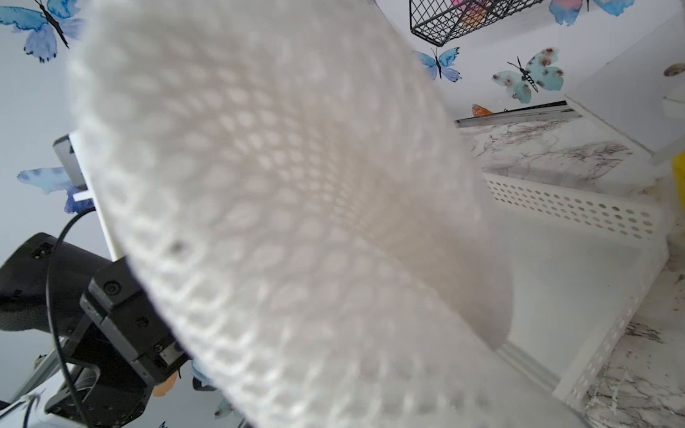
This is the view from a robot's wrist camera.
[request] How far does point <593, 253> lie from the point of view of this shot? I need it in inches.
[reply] 15.4 in
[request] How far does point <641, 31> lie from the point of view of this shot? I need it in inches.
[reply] 17.1 in
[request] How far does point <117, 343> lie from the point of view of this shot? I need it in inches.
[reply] 6.9 in
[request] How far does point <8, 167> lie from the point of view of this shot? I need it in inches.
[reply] 22.0 in
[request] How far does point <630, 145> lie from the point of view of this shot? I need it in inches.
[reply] 11.3 in
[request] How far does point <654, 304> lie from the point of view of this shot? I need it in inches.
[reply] 12.5 in
